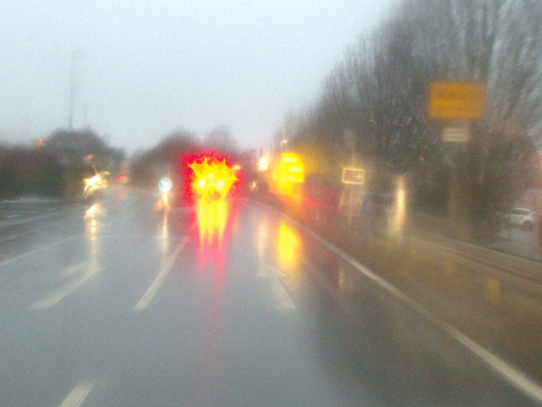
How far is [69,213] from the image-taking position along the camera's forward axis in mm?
40950

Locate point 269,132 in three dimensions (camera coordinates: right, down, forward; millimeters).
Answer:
(-61, -4330, 46352)

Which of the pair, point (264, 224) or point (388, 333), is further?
point (264, 224)

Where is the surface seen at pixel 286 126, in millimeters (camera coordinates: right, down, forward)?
(977, -4651, 46348)

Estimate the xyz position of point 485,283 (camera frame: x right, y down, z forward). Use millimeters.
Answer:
(3223, 1148, 11041)

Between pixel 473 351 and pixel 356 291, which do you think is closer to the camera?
pixel 473 351

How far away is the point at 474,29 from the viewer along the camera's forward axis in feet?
62.2

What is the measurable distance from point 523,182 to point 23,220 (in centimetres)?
2801

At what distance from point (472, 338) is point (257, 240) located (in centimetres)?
4641

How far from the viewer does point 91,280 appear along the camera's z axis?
35.6ft

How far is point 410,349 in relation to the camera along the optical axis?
506 inches

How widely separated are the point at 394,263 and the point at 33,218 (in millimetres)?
31054

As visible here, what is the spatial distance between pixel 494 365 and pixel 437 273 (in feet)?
20.2

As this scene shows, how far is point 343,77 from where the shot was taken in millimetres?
32202

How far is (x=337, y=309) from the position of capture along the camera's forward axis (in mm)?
24527

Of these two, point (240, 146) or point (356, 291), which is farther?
point (240, 146)

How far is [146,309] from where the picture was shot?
8.69m

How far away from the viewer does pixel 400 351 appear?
12925 mm

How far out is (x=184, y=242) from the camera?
33276 millimetres

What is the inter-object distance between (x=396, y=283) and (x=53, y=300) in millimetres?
4889

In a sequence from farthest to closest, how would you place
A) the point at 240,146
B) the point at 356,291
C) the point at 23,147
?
1. the point at 240,146
2. the point at 23,147
3. the point at 356,291

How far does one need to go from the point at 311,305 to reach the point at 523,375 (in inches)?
1604

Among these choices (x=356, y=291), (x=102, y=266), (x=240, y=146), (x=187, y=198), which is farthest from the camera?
(x=240, y=146)
